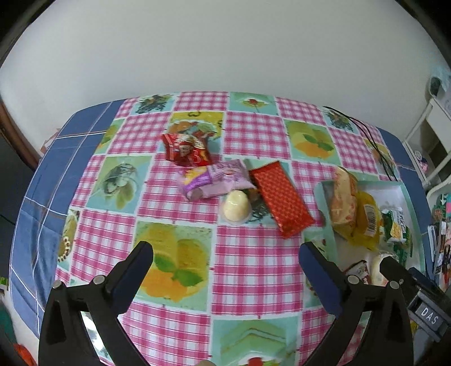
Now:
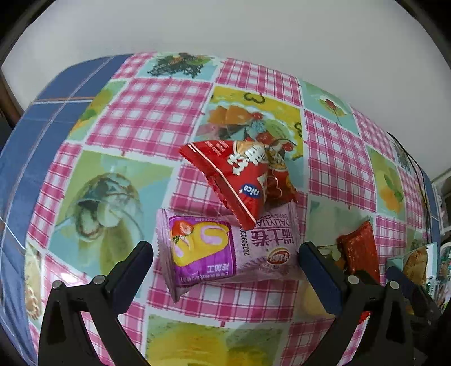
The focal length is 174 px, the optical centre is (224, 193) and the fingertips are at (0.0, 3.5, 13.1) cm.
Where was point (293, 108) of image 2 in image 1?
[218, 113]
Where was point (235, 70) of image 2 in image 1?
[185, 100]
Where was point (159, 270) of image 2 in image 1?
[145, 198]
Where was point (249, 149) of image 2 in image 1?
[183, 136]
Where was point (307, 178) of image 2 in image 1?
[222, 147]
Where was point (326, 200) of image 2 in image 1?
[237, 156]
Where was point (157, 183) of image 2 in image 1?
[145, 163]
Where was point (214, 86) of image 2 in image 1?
[172, 113]
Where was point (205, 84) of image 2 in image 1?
[168, 113]
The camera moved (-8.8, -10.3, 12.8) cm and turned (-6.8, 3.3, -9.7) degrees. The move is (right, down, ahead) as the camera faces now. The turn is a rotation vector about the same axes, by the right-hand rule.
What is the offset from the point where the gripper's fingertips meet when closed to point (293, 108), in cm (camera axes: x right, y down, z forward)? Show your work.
Match in image 1: (218, 113)
Lens distortion: too large to triangulate
Estimated depth ≈ 19.3 cm
Right of the camera ≈ 8.8 cm
Down from the camera ≈ -11.0 cm
Offset = (right, down, depth) - fingertips = (8.8, -11.0, 19.3) - (0.0, 3.5, 13.1) = (8.8, -14.5, 6.2) cm
Between the fingers? no
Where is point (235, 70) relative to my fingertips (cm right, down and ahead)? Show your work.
Match in image 1: (185, 100)
Lens distortion: too large to triangulate
Estimated depth ≈ 20.5 cm
Right of the camera ≈ 1.5 cm
Down from the camera ≈ -17.8 cm
Offset = (right, down, depth) - fingertips = (1.5, -17.8, 20.5) - (0.0, 3.5, 13.1) = (1.5, -21.3, 7.4) cm
Between the fingers? no
